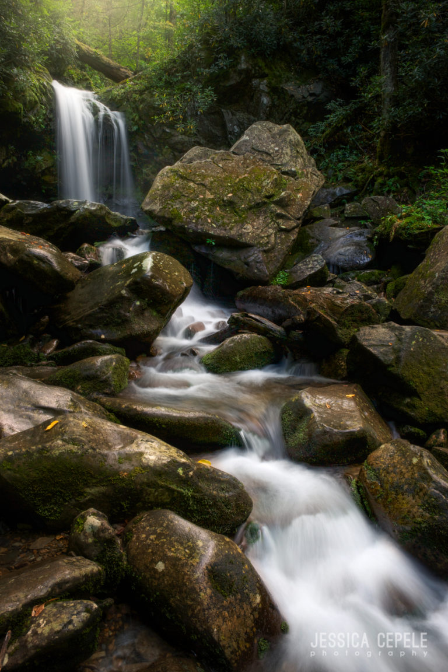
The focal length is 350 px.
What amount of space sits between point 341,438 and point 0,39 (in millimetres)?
11924

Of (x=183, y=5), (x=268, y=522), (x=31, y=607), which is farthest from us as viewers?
(x=183, y=5)

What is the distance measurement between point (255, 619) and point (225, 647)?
27 centimetres

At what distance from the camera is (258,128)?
945 centimetres

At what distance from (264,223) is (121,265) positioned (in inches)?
135

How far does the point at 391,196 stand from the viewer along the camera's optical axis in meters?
9.06

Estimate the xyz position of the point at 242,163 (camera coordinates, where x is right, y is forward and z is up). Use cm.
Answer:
(46, 854, 421)

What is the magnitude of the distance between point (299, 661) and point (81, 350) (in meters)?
4.28

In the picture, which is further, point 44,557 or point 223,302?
point 223,302

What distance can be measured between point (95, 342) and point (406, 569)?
14.6ft

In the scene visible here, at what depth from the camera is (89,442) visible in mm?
2564

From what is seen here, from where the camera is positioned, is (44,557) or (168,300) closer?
(44,557)

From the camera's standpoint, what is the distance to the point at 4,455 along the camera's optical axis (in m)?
2.40

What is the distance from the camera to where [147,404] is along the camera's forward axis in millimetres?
3771

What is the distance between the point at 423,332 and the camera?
4145mm

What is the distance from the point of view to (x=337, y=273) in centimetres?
792

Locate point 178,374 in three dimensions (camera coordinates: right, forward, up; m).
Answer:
(-0.71, 5.46, -0.61)

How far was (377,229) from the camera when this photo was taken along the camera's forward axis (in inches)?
309

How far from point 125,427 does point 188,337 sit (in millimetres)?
4049

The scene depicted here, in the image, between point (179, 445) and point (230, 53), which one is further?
point (230, 53)

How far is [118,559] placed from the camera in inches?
83.0

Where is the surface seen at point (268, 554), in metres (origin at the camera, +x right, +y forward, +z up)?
(0.36, 2.83, -1.77)

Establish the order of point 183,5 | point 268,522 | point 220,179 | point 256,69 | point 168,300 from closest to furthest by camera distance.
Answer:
1. point 268,522
2. point 168,300
3. point 220,179
4. point 256,69
5. point 183,5
